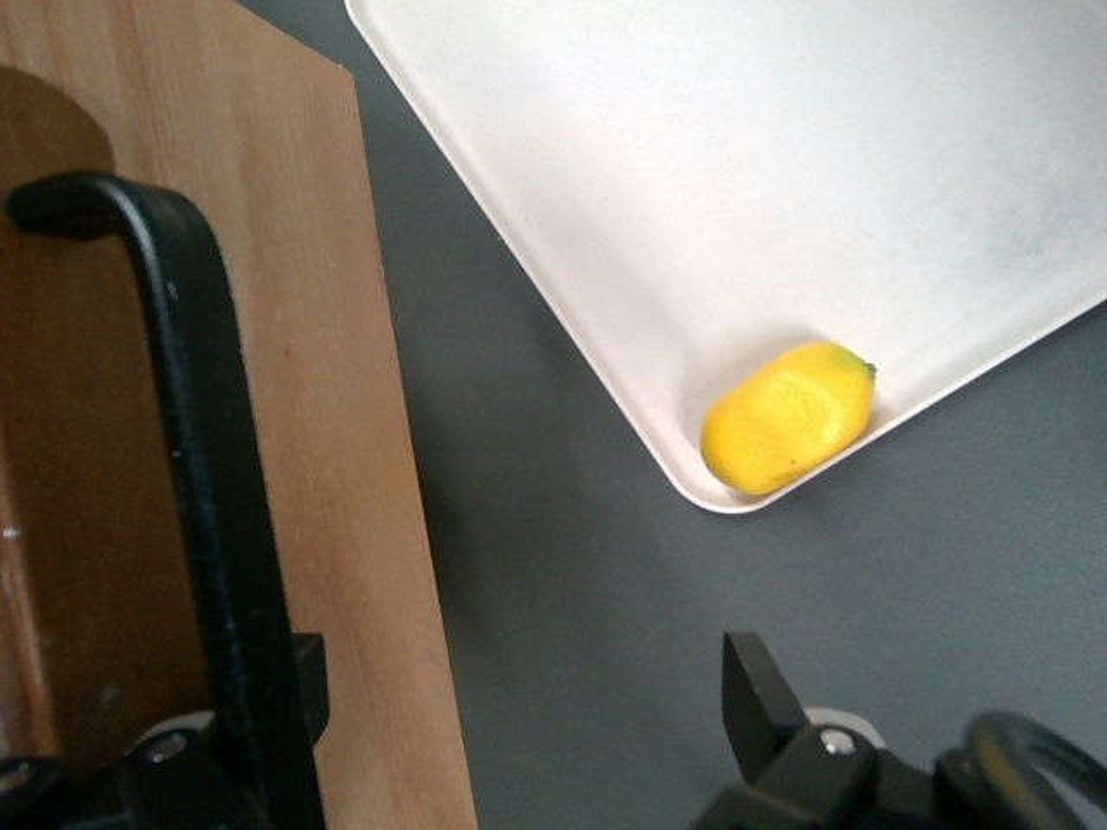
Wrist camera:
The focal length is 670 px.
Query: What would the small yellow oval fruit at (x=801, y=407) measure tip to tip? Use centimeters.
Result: 8.0 cm.
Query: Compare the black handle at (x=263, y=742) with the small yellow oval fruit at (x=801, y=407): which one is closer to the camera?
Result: The black handle.
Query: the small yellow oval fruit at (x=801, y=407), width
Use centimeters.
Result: 4.8 cm.
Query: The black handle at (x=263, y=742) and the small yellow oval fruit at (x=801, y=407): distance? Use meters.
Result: 0.235 m.
